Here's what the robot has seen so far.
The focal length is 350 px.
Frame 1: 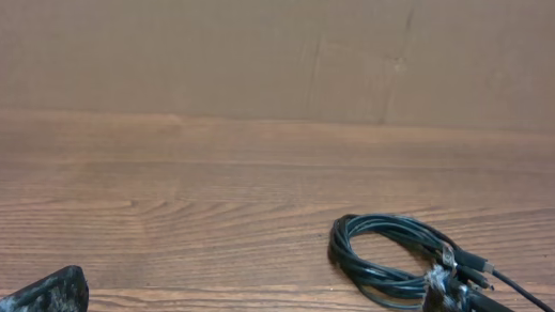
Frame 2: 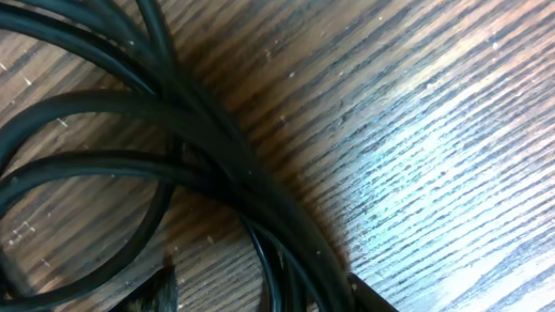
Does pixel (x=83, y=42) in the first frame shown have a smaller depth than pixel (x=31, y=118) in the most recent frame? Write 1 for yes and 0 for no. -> 0
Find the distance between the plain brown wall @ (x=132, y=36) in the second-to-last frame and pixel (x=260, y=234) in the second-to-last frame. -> 37.9 cm.
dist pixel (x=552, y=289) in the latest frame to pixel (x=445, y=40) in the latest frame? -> 8.0 cm.
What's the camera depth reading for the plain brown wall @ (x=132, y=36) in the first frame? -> 53.1 cm.
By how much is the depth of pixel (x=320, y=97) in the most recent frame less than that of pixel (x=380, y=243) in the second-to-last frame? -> 28.9 cm.
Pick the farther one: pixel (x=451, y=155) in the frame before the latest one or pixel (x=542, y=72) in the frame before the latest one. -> Pixel (x=542, y=72) in the frame before the latest one.
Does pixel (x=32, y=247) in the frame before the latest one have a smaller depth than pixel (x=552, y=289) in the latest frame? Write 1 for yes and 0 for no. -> 0
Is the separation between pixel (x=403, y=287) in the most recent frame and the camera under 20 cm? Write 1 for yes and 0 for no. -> 1
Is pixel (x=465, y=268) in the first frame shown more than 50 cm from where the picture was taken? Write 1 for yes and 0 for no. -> 0
